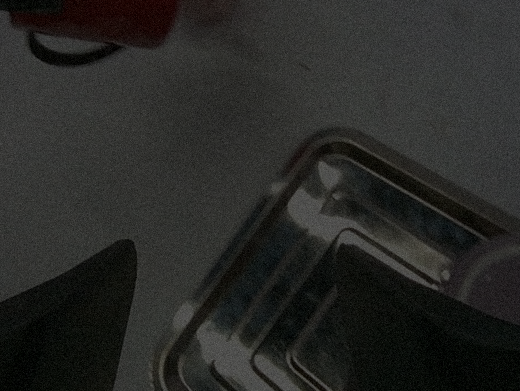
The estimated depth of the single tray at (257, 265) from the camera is three hundred forty-seven millimetres.
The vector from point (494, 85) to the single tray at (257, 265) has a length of two hundred twenty-four millimetres.
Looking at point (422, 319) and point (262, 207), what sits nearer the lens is point (422, 319).
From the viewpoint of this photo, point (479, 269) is two hundred twenty-five millimetres away.
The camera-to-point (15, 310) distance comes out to eighty-three millimetres.
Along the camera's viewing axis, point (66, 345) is eighty-eight millimetres out.
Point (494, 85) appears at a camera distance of three hundred thirty-four millimetres.
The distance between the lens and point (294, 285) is three hundred thirty-five millimetres.
